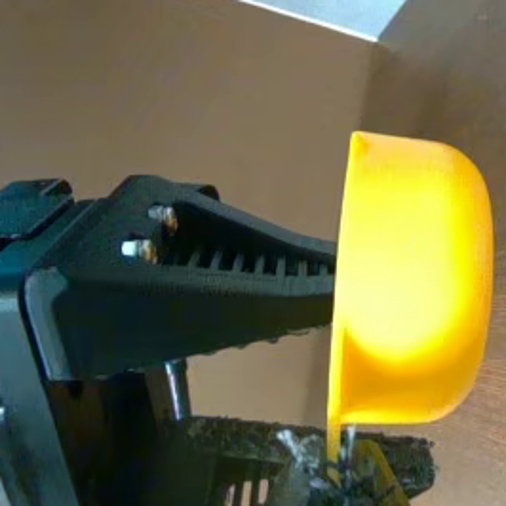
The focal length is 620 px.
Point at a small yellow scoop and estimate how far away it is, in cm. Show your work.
Pixel: (411, 282)
Endpoints: (403, 424), (425, 141)
Span in pixels = √((425 - 403)² + (424 - 141)²) = 284 px
True span ≈ 4.4 cm
Distance from the camera = focal length · true span / span in pixels = 620 · 4.4 / 284 = 9.6 cm
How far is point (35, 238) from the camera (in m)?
0.118
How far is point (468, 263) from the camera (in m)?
0.092
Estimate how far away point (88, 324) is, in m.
0.107
